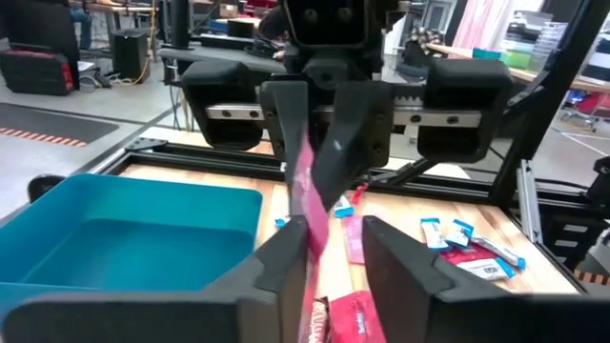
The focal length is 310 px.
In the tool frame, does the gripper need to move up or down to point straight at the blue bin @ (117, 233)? Down
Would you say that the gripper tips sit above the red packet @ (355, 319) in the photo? Yes
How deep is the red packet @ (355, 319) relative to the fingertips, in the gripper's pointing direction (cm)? ~16.3 cm
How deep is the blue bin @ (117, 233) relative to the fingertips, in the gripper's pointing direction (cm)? ~25.9 cm
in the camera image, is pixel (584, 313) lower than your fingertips Yes
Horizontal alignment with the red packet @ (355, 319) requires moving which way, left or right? Right
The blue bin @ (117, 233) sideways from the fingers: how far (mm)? Left 264 mm
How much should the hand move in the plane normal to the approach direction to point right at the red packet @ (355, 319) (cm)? Right 4.0 cm and down 20.6 cm
